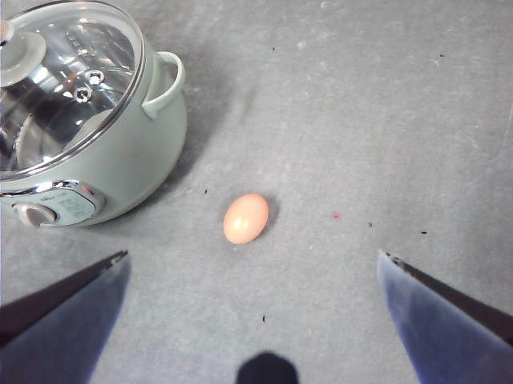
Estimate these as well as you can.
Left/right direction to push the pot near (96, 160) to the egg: right.
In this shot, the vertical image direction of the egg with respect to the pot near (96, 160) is down.
